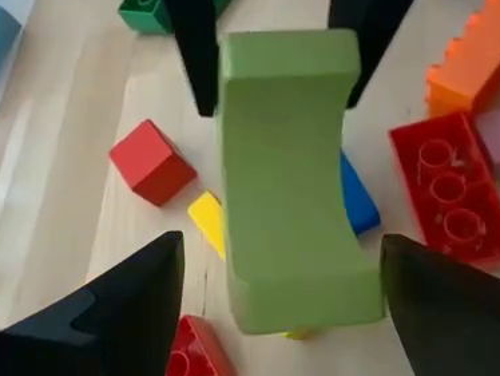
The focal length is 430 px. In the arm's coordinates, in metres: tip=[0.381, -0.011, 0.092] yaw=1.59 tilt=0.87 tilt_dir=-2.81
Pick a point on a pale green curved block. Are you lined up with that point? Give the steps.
Pale green curved block: at (304, 276)
Going straight down, the gripper lands at: (272, 250)
Offset right in the image ≈ 0.012 m
Offset up in the image ≈ -0.011 m
Image right, in the arm's axes = (cos(yaw), sin(yaw)) = (cos(1.59), sin(1.59)) = (-0.019, 1.000)
Image up, in the arm's axes = (-sin(yaw), cos(yaw)) = (-1.000, -0.019)
Move = offset right × image right + offset up × image up = 0.012 × (-0.019, 1.000) + (-0.011) × (-1.000, -0.019) = (0.011, 0.012) m
New position = tip + move = (0.381, -0.011) + (0.011, 0.012) = (0.392, 0.001) m
Distance to move = √(0.011² + 0.012²) = 0.016 m
Lined up (within 0.02 m)? 0.016 < 0.02, so yes
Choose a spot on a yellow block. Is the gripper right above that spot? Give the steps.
Yellow block: at (206, 209)
Going straight down, the gripper lands at: (272, 250)
Offset right in the image ≈ -0.050 m
Offset up in the image ≈ 0.046 m
Image right, in the arm's axes = (cos(yaw), sin(yaw)) = (cos(1.59), sin(1.59)) = (-0.019, 1.000)
Image up, in the arm's axes = (-sin(yaw), cos(yaw)) = (-1.000, -0.019)
Move = offset right × image right + offset up × image up = -0.050 × (-0.019, 1.000) + 0.046 × (-1.000, -0.019) = (-0.045, -0.051) m
New position = tip + move = (0.381, -0.011) + (-0.045, -0.051) = (0.336, -0.062) m
Distance to move = √((-0.045)² + (-0.051)²) = 0.068 m
Lined up (within 0.02 m)? 0.068 ≥ 0.02, so no
